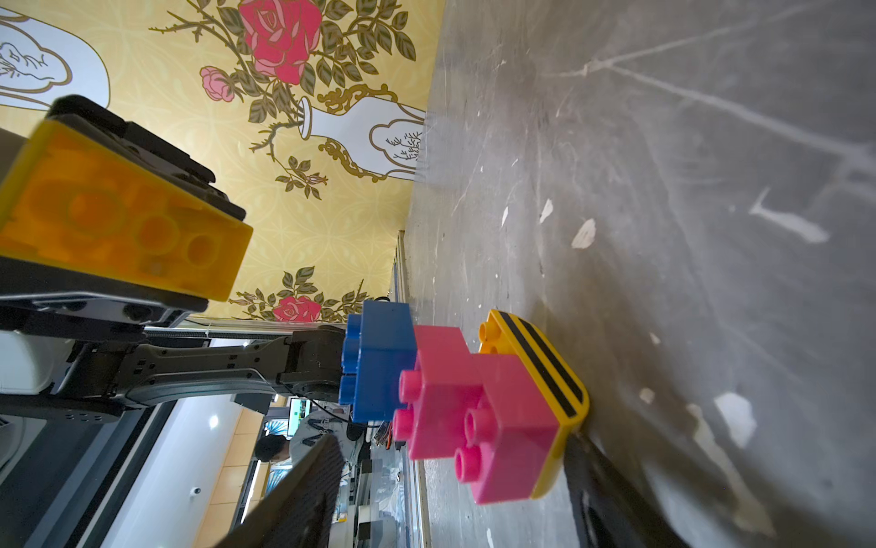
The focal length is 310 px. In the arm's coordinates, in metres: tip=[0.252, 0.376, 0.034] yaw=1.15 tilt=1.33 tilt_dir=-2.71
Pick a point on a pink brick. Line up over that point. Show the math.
Pink brick: pixel (474, 413)
Where the gripper would land: (450, 451)
Error right in the picture ≈ 0.021 m
Error up in the picture ≈ 0.014 m
Picture right, in the arm's axes = (cos(yaw), sin(yaw)) = (cos(1.15), sin(1.15)) = (0.408, 0.913)
Picture up, in the arm's axes = (-sin(yaw), cos(yaw)) = (-0.913, 0.408)
Move = error right · picture right + error up · picture up = 0.021 · (0.408, 0.913) + 0.014 · (-0.913, 0.408) = (-0.004, 0.025) m
Target = tip + move = (0.252, 0.376) + (-0.004, 0.025) = (0.248, 0.401) m
Distance to move = √((-0.004)² + 0.025²) = 0.025 m
Already lined up (within 0.02 m)? 0.025 ≥ 0.02, so no
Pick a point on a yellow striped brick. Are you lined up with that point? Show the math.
Yellow striped brick: pixel (545, 375)
Where the gripper would land: (450, 451)
Error right in the picture ≈ 0.018 m
Error up in the picture ≈ 0.022 m
Picture right, in the arm's axes = (cos(yaw), sin(yaw)) = (cos(1.15), sin(1.15)) = (0.408, 0.913)
Picture up, in the arm's axes = (-sin(yaw), cos(yaw)) = (-0.913, 0.408)
Move = error right · picture right + error up · picture up = 0.018 · (0.408, 0.913) + 0.022 · (-0.913, 0.408) = (-0.013, 0.025) m
Target = tip + move = (0.252, 0.376) + (-0.013, 0.025) = (0.239, 0.401) m
Distance to move = √((-0.013)² + 0.025²) = 0.028 m
Lined up (within 0.02 m)? 0.028 ≥ 0.02, so no
